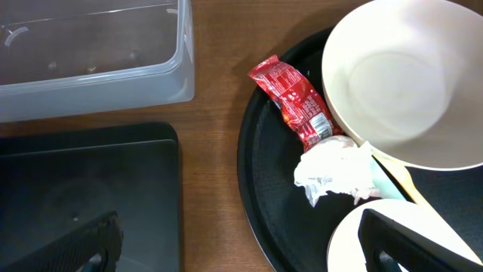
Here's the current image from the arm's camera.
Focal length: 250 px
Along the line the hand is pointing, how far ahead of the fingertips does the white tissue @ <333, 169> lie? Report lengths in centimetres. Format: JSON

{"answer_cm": 13.7}

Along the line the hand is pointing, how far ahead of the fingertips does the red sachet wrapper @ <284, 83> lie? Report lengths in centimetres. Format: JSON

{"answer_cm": 20.3}

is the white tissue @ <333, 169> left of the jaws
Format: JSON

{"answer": false}

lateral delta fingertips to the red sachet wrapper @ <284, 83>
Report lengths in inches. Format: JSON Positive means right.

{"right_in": 1.9}

